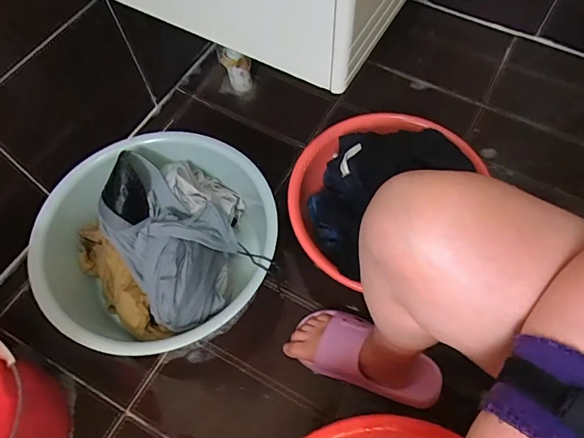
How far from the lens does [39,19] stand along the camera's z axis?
77.8cm

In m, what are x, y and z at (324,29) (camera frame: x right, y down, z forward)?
(0.037, -0.211, 0.485)

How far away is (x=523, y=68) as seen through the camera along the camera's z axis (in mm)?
1037

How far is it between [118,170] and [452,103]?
0.770m

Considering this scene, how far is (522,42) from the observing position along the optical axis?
3.420 feet

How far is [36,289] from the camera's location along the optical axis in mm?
680

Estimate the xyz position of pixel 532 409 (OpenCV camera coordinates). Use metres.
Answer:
(0.157, 0.124, 0.275)

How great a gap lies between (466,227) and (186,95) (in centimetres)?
88.1

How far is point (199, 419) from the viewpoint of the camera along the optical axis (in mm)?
1000

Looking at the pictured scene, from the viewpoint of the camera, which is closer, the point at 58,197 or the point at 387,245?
the point at 387,245

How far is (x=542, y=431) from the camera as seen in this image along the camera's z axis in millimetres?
271

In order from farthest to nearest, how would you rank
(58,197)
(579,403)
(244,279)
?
(244,279) > (58,197) > (579,403)

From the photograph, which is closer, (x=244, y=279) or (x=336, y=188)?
(x=336, y=188)

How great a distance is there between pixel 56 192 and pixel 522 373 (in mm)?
725

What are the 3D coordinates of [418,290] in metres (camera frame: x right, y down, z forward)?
(0.104, 0.058, 0.351)

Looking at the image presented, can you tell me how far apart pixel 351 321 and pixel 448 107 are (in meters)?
0.635

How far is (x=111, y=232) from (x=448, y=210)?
60.1cm

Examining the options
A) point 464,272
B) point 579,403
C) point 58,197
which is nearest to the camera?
point 579,403

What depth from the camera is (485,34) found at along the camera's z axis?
108.6cm

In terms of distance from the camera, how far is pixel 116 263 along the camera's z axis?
0.753m

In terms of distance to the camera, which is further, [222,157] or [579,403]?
[222,157]

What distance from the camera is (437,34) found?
40.91 inches

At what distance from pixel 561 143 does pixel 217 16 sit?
805 millimetres
